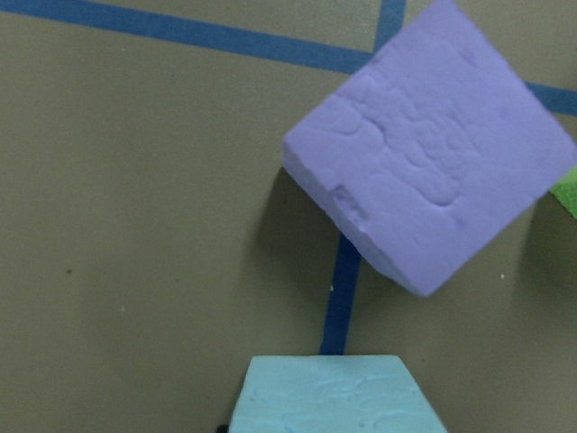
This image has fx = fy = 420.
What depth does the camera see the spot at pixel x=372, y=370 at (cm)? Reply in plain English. The range from the camera to the spot at pixel x=372, y=370 is 15.4 centimetres.
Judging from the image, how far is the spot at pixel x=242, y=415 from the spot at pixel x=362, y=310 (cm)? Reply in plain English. The Euclidean distance from the spot at pixel x=242, y=415 to the spot at pixel x=362, y=310 measures 6.9 centimetres.
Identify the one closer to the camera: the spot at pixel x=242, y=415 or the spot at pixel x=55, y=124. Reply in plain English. Checking the spot at pixel x=242, y=415 against the spot at pixel x=55, y=124, the one with less depth is the spot at pixel x=242, y=415.
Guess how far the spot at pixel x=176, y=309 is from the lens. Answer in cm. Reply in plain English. The estimated depth of the spot at pixel x=176, y=309 from the camera is 17.0 centimetres.
